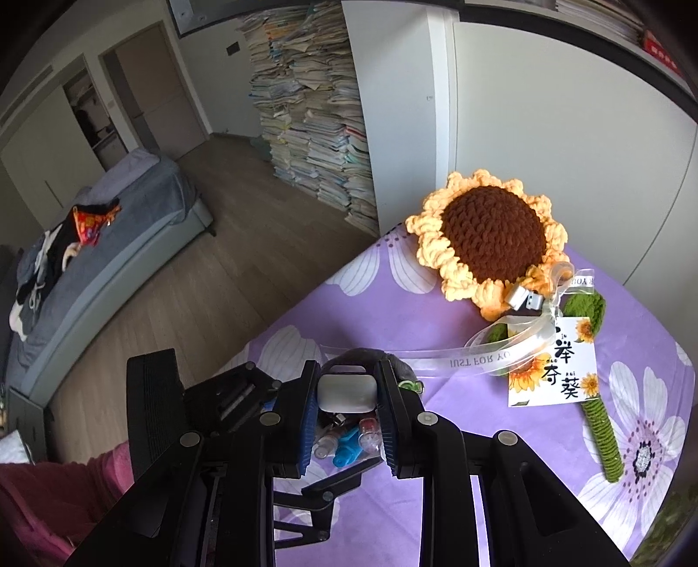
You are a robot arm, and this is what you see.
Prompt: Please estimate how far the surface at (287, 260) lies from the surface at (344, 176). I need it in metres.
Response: 0.426

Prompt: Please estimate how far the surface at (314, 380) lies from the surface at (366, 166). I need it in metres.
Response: 0.947

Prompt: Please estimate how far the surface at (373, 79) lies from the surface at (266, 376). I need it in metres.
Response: 0.673

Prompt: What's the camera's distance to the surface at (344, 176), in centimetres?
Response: 103.7

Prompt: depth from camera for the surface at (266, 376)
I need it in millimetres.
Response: 198

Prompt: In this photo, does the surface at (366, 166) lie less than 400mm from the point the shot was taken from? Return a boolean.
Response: false

